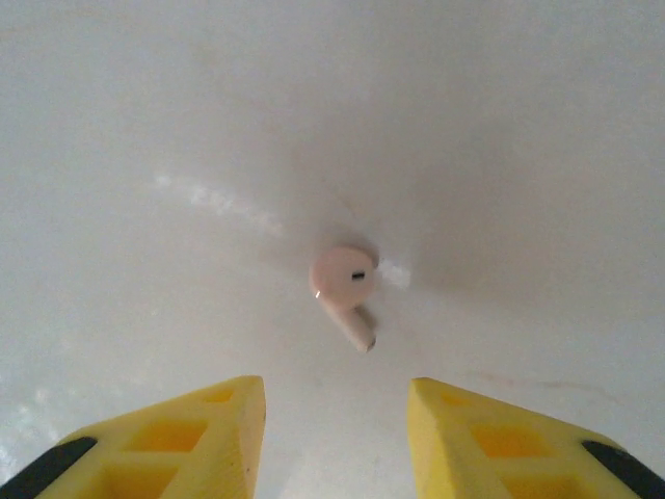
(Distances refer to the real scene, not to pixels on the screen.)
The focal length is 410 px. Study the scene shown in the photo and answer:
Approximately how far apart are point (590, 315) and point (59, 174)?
144 mm

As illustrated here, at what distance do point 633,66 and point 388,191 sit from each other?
0.052 metres

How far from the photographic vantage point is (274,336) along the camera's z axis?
0.409 feet

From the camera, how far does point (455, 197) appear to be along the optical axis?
3.69 inches

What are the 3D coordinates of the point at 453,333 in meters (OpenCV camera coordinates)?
(0.034, 0.023, 0.113)

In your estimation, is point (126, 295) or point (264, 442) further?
point (264, 442)

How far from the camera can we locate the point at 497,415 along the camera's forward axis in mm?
71

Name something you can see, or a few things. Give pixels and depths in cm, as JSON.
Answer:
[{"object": "pink earbud", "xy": [345, 286], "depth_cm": 11.0}, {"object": "counter", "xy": [156, 125], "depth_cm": 9.7}, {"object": "worktop", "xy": [156, 104], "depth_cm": 9.5}]

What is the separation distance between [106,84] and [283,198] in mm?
49

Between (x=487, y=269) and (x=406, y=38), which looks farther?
(x=487, y=269)

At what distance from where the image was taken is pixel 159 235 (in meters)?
0.114

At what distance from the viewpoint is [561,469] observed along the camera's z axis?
2.24 inches

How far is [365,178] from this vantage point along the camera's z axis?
0.095 metres

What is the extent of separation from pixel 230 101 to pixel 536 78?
0.064 meters

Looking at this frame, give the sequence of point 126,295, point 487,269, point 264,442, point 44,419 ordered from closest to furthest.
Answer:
point 487,269
point 126,295
point 264,442
point 44,419

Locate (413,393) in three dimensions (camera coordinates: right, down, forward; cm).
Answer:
(1.8, 3.1, 8.8)

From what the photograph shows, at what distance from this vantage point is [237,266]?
114 mm

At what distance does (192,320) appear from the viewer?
0.419 feet
